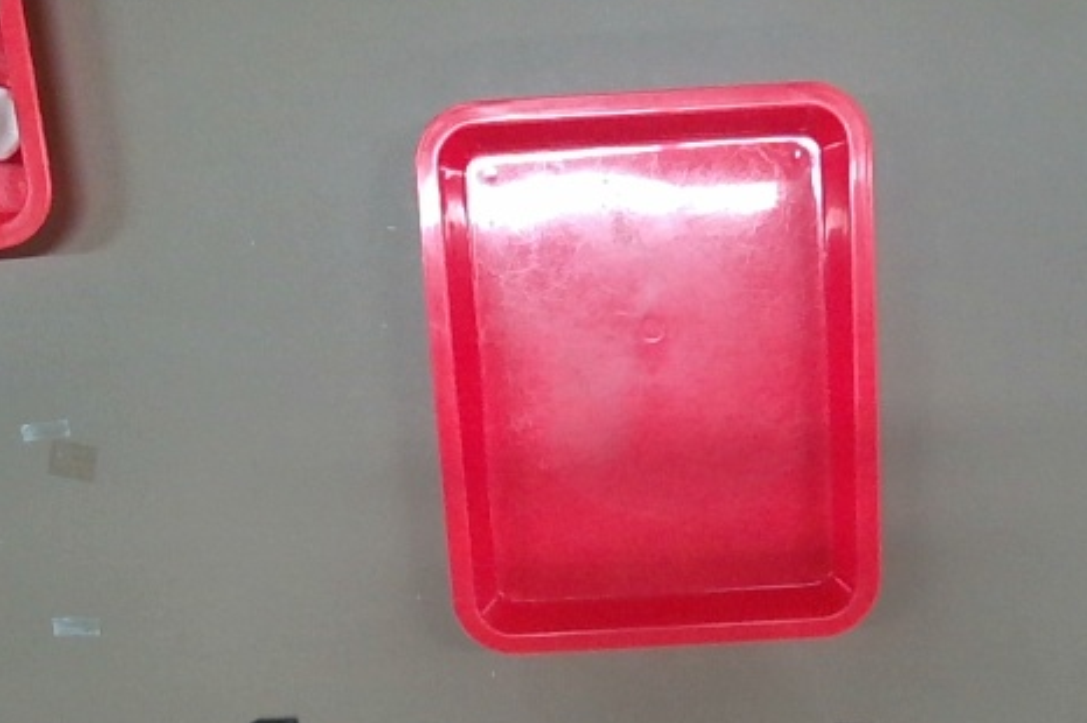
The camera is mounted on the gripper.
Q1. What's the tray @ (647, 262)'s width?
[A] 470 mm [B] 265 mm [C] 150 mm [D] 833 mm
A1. [B]

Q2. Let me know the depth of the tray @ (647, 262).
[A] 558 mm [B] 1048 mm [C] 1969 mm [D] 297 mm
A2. [A]

